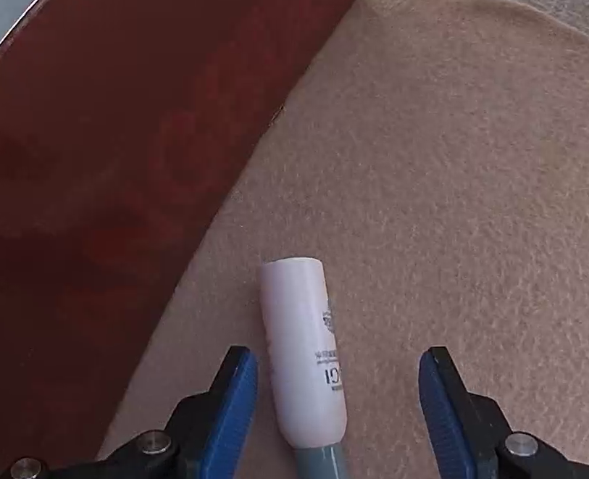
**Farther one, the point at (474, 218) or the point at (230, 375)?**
the point at (474, 218)

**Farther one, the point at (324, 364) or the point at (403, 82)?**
the point at (403, 82)

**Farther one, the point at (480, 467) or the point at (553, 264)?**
the point at (553, 264)

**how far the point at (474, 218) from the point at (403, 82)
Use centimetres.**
6.1 centimeters

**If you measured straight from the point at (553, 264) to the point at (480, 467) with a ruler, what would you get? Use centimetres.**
8.9 centimeters

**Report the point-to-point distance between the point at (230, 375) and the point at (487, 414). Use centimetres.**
5.9 centimeters

